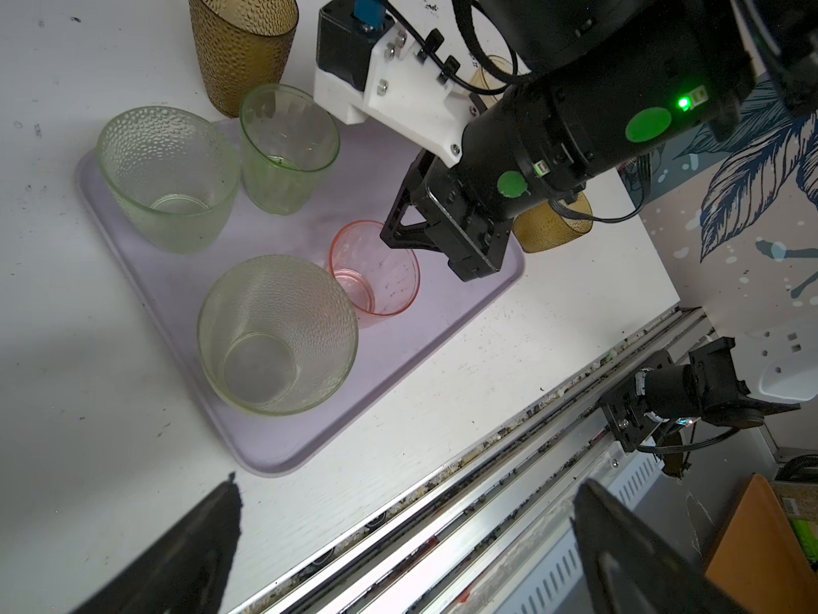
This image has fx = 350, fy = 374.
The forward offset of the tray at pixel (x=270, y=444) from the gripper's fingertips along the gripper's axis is 12.6 centimetres.
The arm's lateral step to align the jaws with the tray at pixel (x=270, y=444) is 10.0 centimetres to the left.
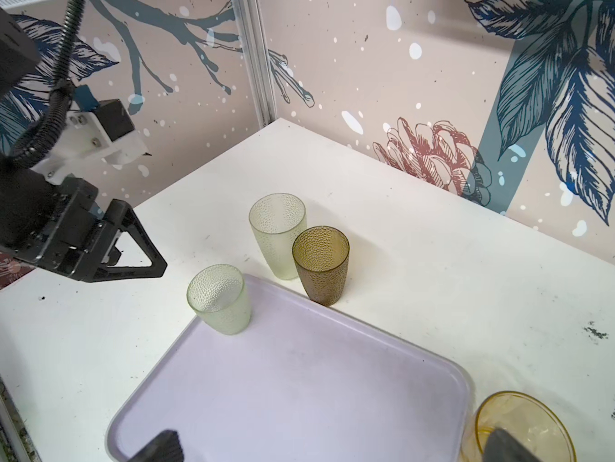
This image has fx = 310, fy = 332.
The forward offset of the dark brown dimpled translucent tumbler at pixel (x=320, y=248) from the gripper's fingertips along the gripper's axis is 36.0 centimetres.
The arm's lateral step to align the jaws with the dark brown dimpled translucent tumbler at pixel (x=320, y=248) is 1.3 centimetres to the left.
